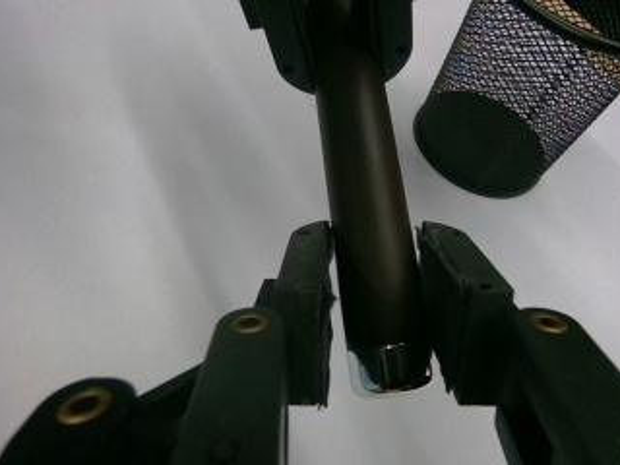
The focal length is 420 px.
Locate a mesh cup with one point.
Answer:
[531,88]

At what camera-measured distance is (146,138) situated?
21.4 centimetres

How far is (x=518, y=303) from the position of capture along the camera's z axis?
0.194 m

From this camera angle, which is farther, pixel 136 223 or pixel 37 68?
pixel 37 68

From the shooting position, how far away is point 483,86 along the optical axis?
0.618ft

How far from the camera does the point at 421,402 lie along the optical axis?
16.3cm

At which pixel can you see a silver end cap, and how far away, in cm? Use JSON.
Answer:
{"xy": [386, 369], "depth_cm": 8.4}

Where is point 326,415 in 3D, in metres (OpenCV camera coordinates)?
(0.006, 0.068, 0.156)

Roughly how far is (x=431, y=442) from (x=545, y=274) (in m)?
0.106

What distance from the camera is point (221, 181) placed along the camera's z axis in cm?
20.7

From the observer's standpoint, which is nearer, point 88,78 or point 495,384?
point 495,384

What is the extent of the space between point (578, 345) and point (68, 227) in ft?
0.615

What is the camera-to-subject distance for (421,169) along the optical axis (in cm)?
23.1

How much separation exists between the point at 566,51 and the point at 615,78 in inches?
1.13

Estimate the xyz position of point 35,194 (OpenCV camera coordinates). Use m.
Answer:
(-0.118, -0.016, 0.189)

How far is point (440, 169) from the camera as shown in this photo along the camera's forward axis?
22.9 centimetres

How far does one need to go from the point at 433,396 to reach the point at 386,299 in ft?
0.329

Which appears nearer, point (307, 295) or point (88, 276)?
point (307, 295)

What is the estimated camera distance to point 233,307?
0.174 metres
